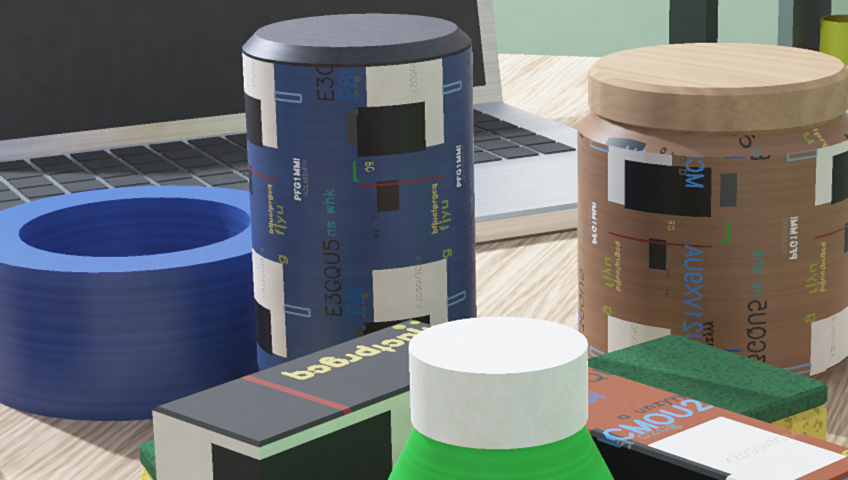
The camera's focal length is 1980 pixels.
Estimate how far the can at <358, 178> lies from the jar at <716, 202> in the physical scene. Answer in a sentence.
The jar at <716, 202> and the can at <358, 178> sit about 4.6 in from each other.

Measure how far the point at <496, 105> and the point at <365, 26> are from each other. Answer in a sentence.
The real-world distance between the point at <496, 105> and the point at <365, 26> is approximately 17.2 in.

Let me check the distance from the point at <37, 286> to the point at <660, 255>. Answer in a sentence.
A string stretched from the point at <37, 286> to the point at <660, 255> would measure 7.5 in.

